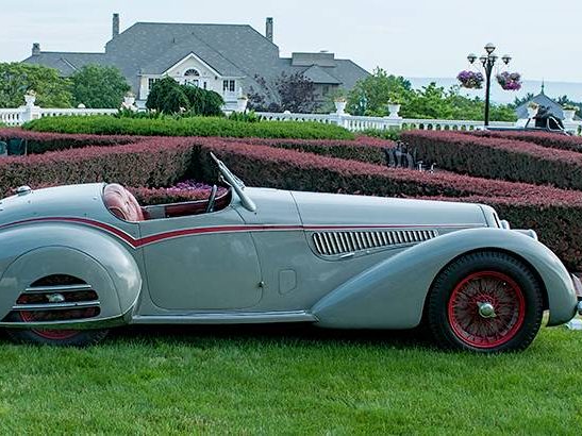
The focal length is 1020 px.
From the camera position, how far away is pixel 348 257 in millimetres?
5881

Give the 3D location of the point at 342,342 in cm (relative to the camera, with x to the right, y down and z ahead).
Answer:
(30, 73, 597)

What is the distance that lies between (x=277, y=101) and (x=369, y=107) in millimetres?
11875

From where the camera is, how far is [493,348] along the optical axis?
5802mm

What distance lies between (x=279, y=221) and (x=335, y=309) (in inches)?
23.4

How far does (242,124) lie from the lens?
2059 centimetres

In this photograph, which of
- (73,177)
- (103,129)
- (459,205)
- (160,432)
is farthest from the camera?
(103,129)

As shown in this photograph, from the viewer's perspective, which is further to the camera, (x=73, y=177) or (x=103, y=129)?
(x=103, y=129)

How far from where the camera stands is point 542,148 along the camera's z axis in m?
18.2

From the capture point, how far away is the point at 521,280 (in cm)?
576

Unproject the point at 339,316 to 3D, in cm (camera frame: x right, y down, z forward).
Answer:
(27, 55, 574)

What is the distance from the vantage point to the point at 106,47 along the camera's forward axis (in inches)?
2470

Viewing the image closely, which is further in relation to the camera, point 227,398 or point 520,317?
point 520,317

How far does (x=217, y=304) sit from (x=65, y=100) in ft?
143

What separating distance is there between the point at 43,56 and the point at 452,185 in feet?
185

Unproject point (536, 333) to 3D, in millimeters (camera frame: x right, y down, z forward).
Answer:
(1380, 649, 5834)

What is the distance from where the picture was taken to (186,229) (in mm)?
5731

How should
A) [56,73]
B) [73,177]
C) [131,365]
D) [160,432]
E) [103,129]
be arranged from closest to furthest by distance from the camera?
[160,432], [131,365], [73,177], [103,129], [56,73]

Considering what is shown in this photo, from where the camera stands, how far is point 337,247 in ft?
19.3

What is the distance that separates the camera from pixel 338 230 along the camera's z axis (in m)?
5.91

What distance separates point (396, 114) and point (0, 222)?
2544 cm

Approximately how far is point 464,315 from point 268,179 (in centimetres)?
737

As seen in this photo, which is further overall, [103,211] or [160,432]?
[103,211]
